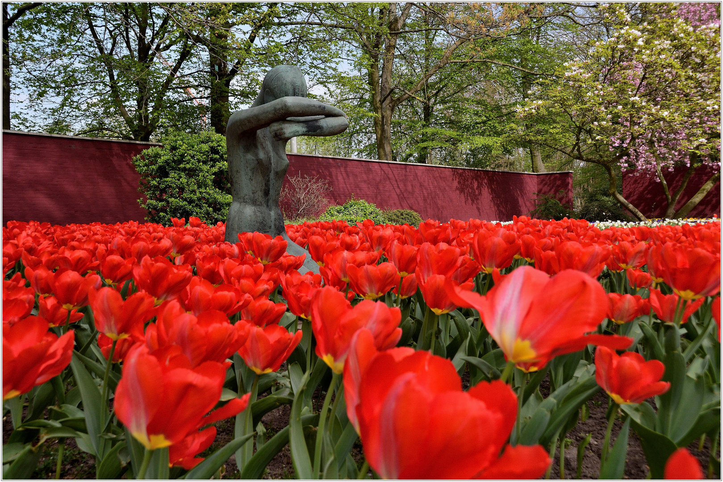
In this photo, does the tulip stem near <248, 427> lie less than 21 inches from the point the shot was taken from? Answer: no
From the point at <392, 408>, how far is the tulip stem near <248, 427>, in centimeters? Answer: 24.7 centimeters
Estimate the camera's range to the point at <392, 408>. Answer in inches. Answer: 23.2 inches
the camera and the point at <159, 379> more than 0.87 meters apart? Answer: no
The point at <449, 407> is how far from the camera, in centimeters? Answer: 58.6 centimeters
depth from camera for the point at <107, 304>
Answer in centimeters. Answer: 72.5 centimeters
